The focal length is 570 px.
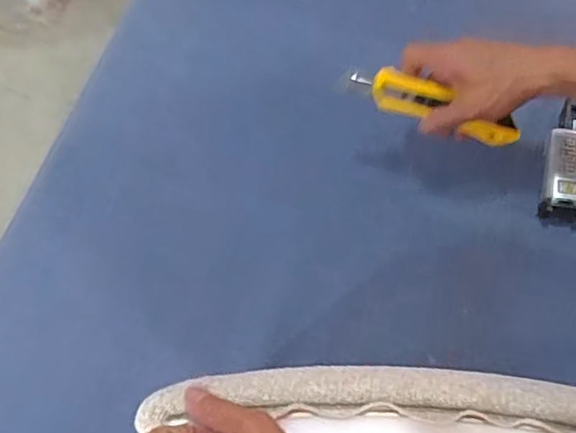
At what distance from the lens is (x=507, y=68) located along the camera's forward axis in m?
0.41

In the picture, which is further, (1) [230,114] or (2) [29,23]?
(2) [29,23]

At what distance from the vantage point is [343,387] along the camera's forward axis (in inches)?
16.20

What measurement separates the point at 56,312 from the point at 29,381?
6.9 centimetres

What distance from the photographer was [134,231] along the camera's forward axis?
0.67m

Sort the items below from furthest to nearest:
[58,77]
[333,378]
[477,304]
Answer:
[58,77] > [477,304] > [333,378]

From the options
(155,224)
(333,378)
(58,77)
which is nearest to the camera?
(333,378)

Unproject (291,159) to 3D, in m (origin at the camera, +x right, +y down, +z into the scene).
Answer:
(0.011, -0.066, 0.649)

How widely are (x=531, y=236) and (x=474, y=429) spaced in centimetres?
27.6

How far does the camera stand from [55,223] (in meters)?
0.68

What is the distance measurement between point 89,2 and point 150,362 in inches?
54.62

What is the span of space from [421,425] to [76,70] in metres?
1.55

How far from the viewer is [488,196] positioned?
591mm

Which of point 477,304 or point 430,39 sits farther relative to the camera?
point 430,39

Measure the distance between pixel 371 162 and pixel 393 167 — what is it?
0.02 meters

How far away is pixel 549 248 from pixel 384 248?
178 mm

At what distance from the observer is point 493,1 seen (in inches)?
25.22

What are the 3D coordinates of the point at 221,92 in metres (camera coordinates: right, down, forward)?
(-0.068, -0.144, 0.679)

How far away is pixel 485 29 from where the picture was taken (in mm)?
657

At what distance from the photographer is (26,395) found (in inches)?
26.49

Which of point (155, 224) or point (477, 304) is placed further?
point (155, 224)

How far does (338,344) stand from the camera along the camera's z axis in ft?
2.00

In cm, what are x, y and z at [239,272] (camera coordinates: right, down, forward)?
(-4.1, 5.5, 64.1)
